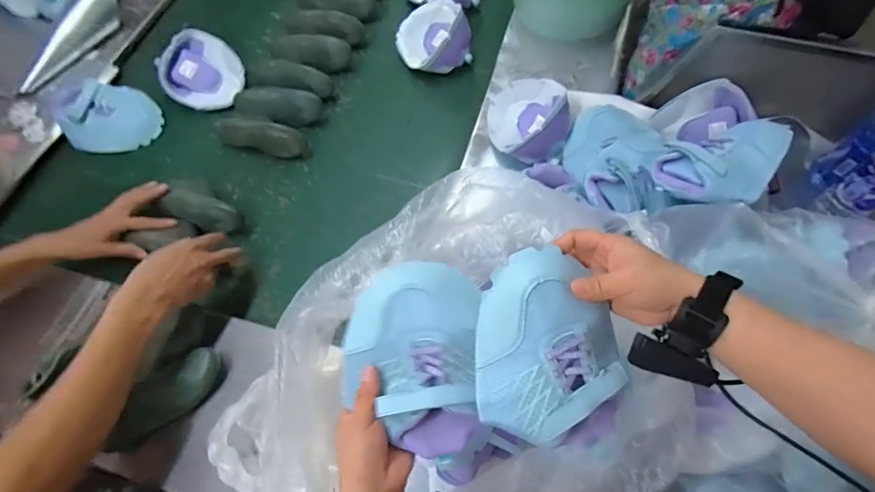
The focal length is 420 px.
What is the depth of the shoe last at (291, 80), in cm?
84.3
